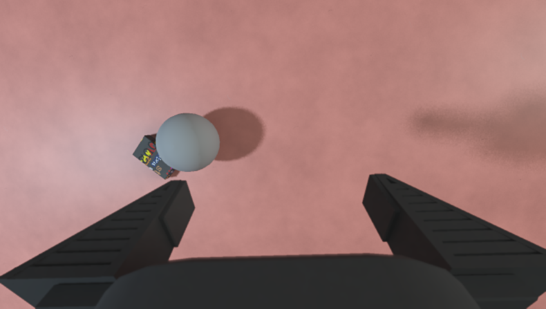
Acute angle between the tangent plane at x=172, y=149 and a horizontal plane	7 deg
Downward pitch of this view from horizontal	79 deg
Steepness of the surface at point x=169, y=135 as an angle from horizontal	21 deg
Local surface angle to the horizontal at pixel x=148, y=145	0 deg
